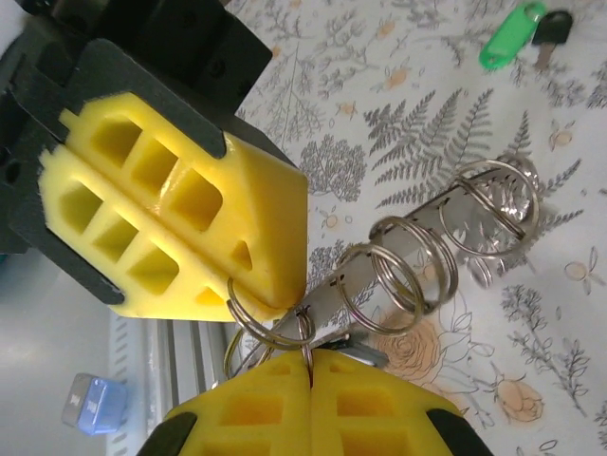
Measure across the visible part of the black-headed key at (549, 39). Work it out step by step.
True span ≈ 1.6 cm
Opposite edges: (535, 34), (562, 44)
Span in pixels = √((562 - 535)² + (44 - 34)²) = 29 px
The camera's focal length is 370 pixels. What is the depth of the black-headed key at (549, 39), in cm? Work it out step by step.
Depth = focal length · true span / span in pixels = 370 · 1.6 / 29 = 20.4 cm
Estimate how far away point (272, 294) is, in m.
0.081
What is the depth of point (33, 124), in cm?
9.4
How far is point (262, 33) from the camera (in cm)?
41.9
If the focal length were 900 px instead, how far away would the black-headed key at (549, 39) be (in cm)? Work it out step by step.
Depth = focal length · true span / span in pixels = 900 · 1.6 / 29 = 49.7 cm
